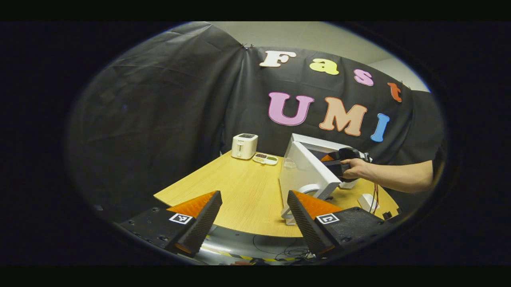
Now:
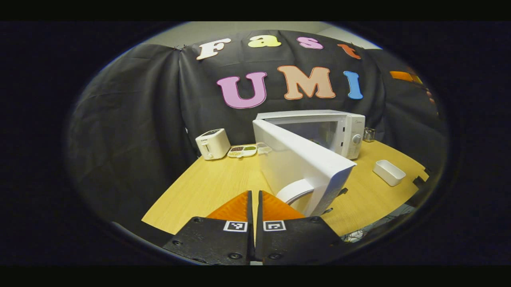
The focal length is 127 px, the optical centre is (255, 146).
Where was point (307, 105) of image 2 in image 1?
[333, 138]
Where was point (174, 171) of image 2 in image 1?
[198, 155]
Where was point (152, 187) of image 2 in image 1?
[175, 162]
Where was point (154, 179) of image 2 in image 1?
[180, 156]
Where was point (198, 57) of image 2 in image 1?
[261, 63]
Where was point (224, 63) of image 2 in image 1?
[282, 78]
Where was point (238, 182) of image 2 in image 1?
[258, 183]
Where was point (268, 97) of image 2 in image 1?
[305, 121]
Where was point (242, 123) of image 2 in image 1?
[273, 136]
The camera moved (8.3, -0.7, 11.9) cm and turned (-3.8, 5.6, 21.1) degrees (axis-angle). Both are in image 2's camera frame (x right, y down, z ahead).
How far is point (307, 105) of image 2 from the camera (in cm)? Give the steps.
Match in image 1: (333, 138)
Lens distortion: too large to triangulate
Depth by eye ≈ 69.9 cm
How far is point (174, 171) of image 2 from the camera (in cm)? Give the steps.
Match in image 1: (198, 155)
Lens distortion: too large to triangulate
Depth by eye ≈ 65.6 cm
